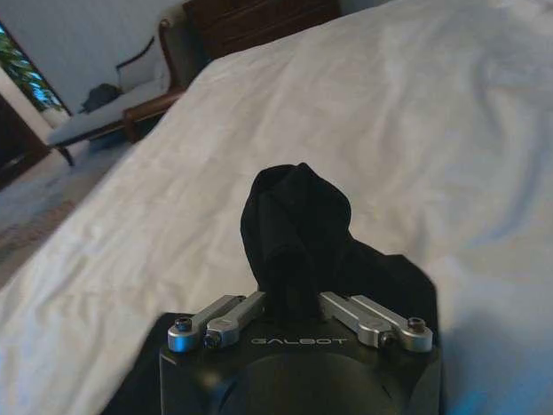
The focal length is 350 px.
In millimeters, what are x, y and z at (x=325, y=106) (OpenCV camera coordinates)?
(101, -209, 721)

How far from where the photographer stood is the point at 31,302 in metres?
0.577

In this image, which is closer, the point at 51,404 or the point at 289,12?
the point at 51,404

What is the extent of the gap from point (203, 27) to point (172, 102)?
1.484 m

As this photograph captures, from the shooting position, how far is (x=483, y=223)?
1.201ft

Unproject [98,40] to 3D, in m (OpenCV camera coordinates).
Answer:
(-1.823, -1.716, 3.514)

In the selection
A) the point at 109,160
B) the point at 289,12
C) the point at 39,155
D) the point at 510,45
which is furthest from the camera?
the point at 39,155

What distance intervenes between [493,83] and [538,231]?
0.302 m

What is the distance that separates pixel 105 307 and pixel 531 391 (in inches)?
19.11

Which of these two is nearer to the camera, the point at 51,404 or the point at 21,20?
the point at 51,404

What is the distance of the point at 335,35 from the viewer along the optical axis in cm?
113.5

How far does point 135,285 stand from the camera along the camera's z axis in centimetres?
50.2

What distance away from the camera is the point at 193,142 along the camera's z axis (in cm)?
85.1

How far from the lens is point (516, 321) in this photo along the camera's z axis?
0.281 m

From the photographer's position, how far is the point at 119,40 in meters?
3.485

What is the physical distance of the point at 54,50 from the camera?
143.52 inches

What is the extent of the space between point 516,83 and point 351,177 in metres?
0.287

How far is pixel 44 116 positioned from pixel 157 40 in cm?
302.3

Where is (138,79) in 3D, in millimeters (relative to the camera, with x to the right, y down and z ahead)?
(-1428, -1328, 3569)

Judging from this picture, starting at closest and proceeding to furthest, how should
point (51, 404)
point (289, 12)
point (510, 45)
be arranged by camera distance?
point (51, 404) → point (510, 45) → point (289, 12)

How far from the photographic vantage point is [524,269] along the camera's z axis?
0.310 meters

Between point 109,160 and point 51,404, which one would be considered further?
point 109,160

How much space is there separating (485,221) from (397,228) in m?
0.090
